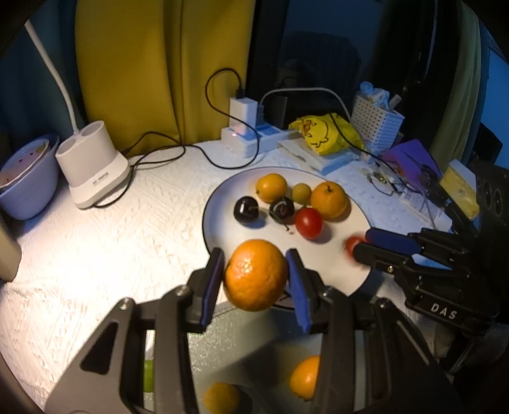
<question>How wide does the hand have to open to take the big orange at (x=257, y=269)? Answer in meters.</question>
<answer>0.033 meters</answer>
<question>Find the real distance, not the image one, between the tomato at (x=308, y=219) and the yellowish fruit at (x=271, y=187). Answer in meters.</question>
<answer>0.055 meters</answer>
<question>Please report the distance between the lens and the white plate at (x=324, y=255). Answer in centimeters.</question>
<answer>18.6 centimeters</answer>
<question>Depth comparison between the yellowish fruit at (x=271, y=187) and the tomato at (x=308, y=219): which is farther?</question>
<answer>the yellowish fruit</answer>
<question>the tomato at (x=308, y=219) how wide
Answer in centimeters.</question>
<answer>2.8 centimeters</answer>
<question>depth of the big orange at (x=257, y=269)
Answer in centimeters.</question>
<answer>9.6 centimeters</answer>
